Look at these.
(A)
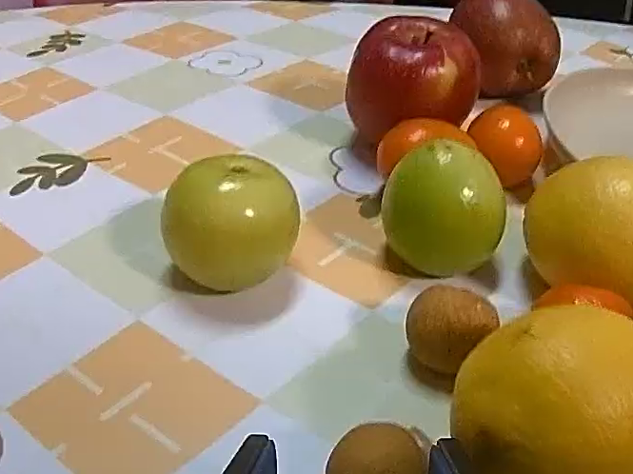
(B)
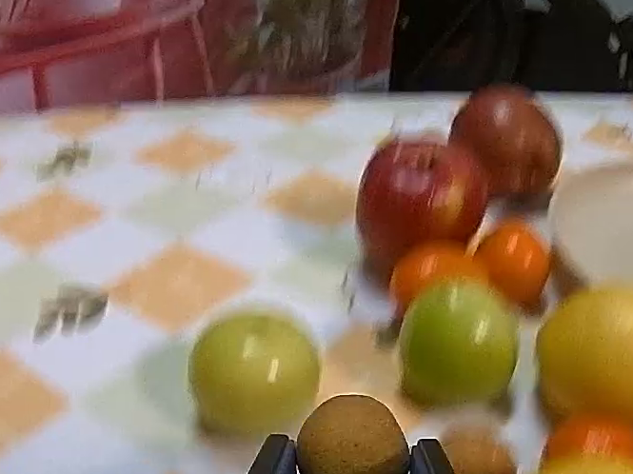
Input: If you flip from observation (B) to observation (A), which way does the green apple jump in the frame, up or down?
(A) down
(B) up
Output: (B) up
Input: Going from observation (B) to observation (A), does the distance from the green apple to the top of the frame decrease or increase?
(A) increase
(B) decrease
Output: (B) decrease
